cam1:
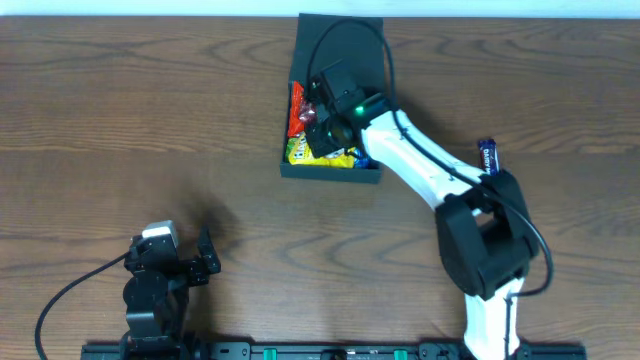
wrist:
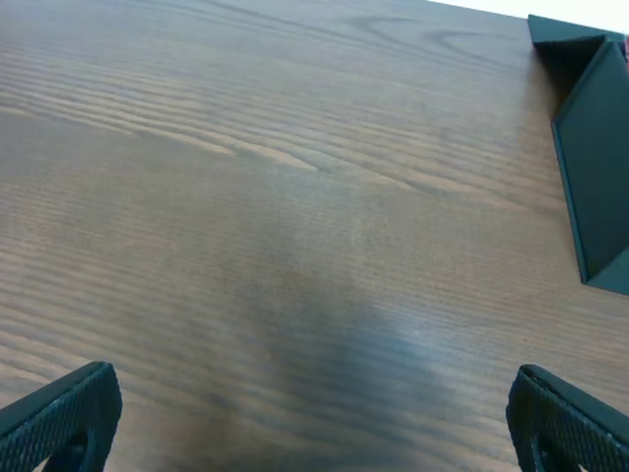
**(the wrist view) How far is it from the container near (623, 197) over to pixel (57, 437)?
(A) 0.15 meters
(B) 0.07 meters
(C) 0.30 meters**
(C) 0.30 meters

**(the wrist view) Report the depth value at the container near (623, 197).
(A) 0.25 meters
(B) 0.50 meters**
(A) 0.25 meters

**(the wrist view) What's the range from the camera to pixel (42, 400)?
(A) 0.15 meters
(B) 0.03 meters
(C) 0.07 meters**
(C) 0.07 meters

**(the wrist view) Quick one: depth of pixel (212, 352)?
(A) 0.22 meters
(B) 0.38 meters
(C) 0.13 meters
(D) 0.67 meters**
(A) 0.22 meters

